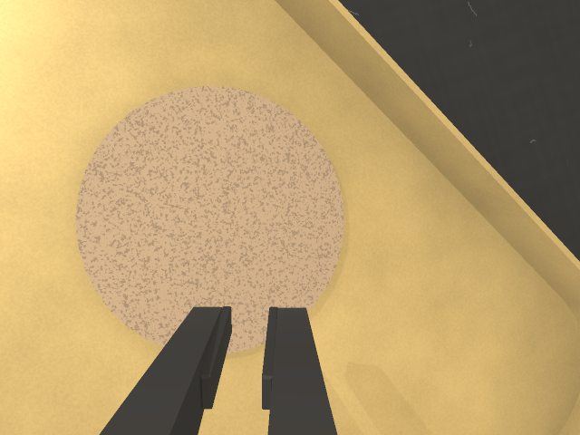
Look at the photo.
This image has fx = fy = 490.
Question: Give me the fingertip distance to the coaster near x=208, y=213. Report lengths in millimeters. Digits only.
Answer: 45

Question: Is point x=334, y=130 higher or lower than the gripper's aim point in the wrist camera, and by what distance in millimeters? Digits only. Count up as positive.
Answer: 43

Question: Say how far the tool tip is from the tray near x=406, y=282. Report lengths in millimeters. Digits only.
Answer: 79

